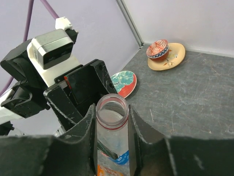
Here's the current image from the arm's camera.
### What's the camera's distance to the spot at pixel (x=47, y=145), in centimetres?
3.3 centimetres.

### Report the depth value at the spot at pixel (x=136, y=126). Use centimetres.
9.0 centimetres.

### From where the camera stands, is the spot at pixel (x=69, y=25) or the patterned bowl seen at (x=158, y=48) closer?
The spot at pixel (x=69, y=25).

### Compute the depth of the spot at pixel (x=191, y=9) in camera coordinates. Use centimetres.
58.6 centimetres.

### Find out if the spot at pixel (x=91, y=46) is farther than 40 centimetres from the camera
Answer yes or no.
Yes.

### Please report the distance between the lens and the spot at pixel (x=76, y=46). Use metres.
0.780 metres.

